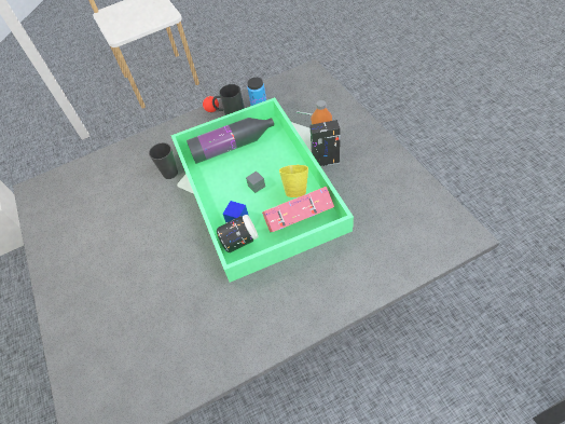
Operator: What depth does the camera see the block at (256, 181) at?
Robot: Roughly 1.43 m.
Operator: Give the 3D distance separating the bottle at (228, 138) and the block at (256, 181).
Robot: Roughly 0.20 m.
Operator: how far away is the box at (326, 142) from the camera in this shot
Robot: Roughly 1.41 m.
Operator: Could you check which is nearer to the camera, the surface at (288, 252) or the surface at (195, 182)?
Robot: The surface at (288, 252).
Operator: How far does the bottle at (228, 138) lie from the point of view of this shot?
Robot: Roughly 1.52 m.
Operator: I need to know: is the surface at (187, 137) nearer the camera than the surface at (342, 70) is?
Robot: Yes.
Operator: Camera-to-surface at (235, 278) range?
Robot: Roughly 1.27 m.
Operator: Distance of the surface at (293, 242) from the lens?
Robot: Roughly 1.25 m.
